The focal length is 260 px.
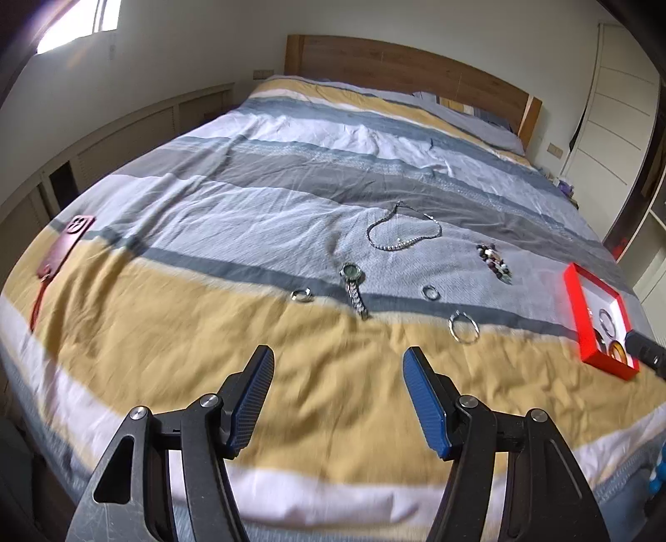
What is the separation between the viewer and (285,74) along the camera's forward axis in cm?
133.6

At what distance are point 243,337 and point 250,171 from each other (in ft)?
1.158

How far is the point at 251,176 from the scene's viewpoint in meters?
0.423

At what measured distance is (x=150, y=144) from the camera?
96.9 centimetres

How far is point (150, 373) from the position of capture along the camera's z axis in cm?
18.0

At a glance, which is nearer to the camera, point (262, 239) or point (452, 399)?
point (452, 399)

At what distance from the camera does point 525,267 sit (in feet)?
1.211

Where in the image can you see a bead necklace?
[403, 234]

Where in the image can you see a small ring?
(301, 295)

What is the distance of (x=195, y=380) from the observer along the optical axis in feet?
0.616

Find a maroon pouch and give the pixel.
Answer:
(63, 248)

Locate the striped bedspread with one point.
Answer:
(258, 200)

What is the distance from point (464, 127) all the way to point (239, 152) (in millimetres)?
1328

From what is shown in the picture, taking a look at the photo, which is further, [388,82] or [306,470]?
[388,82]

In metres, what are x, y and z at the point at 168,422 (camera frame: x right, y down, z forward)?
(-0.055, 0.045, 0.060)

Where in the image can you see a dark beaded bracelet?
(495, 263)

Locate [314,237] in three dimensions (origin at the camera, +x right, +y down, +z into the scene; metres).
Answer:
(-0.031, -0.061, 0.327)

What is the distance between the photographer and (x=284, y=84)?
42.00 inches

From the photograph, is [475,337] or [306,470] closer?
[306,470]

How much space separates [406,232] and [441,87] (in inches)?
64.01

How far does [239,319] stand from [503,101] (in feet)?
6.717

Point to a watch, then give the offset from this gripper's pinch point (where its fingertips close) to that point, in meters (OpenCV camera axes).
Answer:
(354, 290), offset (0.018, -0.028, 0.151)

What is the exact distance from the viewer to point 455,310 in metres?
0.279
